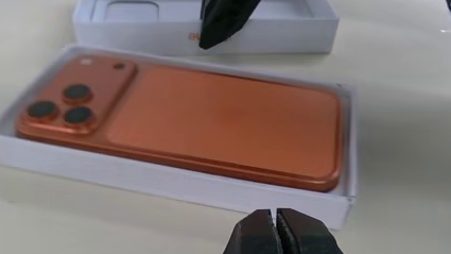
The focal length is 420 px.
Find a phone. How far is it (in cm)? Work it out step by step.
Location: (134, 124)
Opposite edges: (35, 95), (343, 143)
Apparent span = √((343 − 35)² + (143 − 95)²) = 312 px
True span ≈ 15.3 cm
Depth = focal length × true span ÷ apparent span = 420 × 15.3 ÷ 312 = 20.6 cm
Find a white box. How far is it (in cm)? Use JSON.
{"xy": [132, 9], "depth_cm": 33.0}
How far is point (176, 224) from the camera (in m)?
0.190
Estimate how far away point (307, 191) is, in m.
0.177
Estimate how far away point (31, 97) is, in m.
0.213
